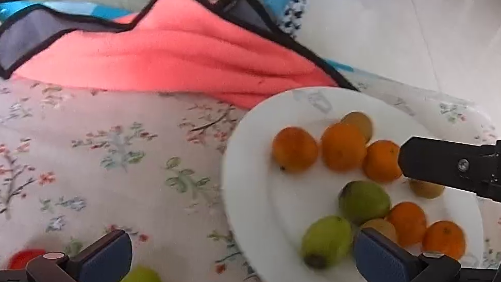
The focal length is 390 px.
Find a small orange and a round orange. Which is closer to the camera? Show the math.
Small orange: at (445, 237), depth ≈ 22.4 cm
Round orange: at (342, 142), depth ≈ 25.7 cm
Depths: 22.4 < 25.7
Closer: small orange
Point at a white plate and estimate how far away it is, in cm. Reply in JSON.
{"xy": [270, 204], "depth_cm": 23.9}
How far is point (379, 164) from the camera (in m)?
0.26
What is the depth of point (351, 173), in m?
0.27
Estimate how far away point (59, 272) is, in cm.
8.4
